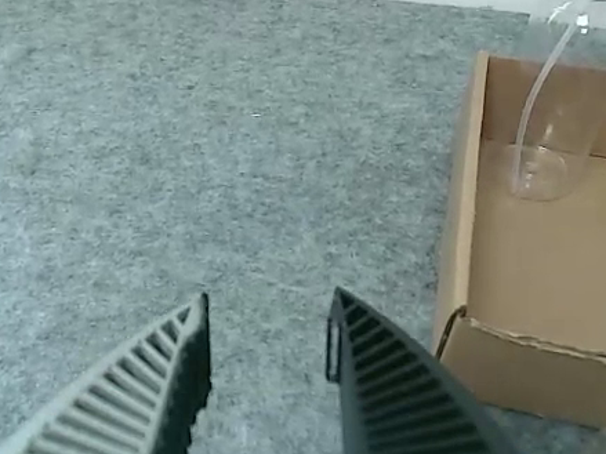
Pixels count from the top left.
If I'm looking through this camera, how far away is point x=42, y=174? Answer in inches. 11.7 inches.
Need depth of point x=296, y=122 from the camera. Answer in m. 0.343 meters.
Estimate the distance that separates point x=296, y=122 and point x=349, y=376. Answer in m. 0.252 meters.
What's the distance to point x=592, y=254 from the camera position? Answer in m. 0.284 meters.
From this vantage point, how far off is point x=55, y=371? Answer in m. 0.233 meters.
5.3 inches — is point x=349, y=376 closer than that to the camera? Yes.
